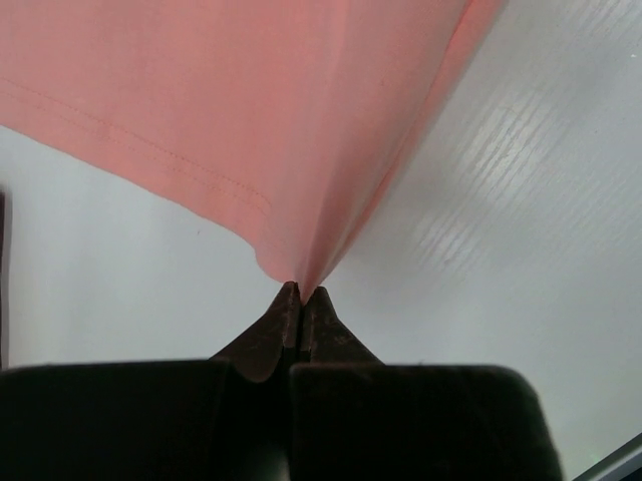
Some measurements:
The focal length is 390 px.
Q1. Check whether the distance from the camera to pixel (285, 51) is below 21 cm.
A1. Yes.

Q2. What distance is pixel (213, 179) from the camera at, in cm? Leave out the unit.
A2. 18.5

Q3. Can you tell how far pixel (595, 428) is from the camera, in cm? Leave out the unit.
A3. 20.3

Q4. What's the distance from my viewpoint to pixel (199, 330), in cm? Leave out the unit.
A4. 23.2

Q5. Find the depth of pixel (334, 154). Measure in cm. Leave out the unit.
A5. 16.2

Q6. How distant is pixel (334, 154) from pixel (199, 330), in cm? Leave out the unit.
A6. 13.7

